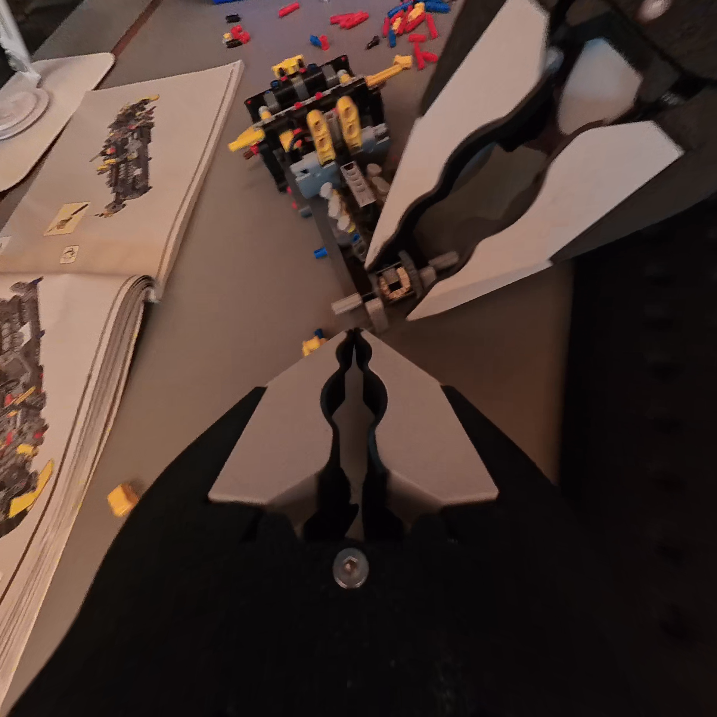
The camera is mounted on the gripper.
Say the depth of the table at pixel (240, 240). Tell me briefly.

Close to 21.8 centimetres.

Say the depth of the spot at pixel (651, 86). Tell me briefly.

Close to 8.4 centimetres.

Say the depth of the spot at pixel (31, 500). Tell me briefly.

Close to 17.1 centimetres.

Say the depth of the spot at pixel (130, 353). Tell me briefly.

Close to 19.2 centimetres.

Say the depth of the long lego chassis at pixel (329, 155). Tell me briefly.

Close to 15.9 centimetres.

